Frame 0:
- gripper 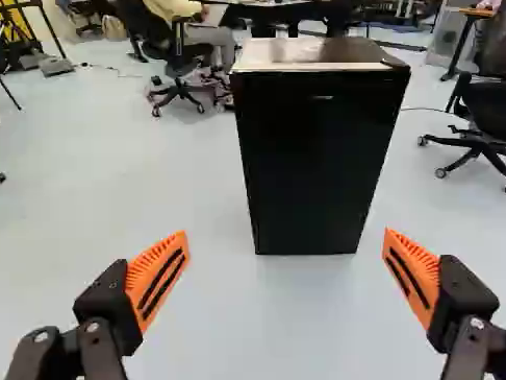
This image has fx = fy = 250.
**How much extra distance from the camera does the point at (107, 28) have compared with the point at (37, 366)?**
Approx. 5.52 m

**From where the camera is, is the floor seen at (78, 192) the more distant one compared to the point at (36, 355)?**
Yes

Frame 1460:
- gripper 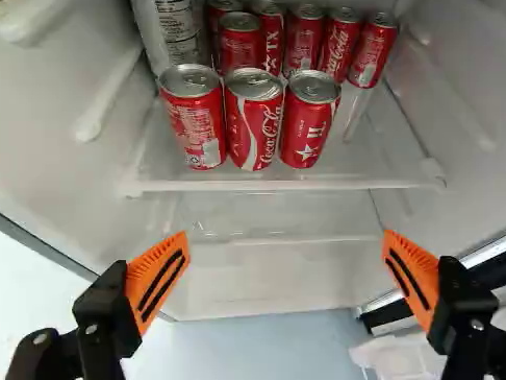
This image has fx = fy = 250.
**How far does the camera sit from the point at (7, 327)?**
Approx. 0.57 m

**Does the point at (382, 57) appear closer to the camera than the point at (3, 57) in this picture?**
No

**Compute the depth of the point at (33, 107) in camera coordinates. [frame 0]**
Approx. 2.88 m

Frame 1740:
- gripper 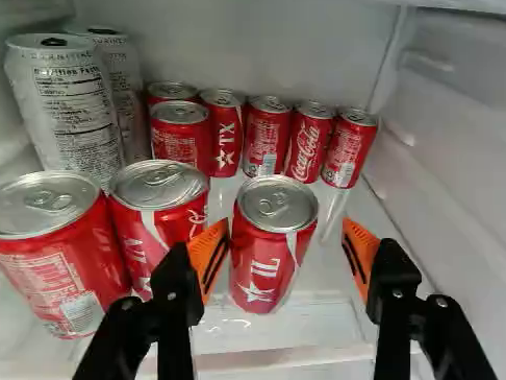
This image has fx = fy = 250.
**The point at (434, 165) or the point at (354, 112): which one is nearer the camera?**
The point at (434, 165)

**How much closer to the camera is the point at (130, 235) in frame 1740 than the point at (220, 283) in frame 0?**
0.91 m

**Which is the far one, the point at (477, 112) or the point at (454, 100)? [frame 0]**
The point at (454, 100)

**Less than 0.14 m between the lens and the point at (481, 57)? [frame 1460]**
No

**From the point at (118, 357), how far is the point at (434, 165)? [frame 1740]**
Approx. 0.29 m

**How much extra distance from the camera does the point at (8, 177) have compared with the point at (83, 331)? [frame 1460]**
Approx. 0.06 m

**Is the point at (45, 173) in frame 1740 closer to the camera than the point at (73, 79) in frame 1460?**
Yes

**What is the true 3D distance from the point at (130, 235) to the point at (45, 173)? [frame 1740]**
Approx. 0.06 m

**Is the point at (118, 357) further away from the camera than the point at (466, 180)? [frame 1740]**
No

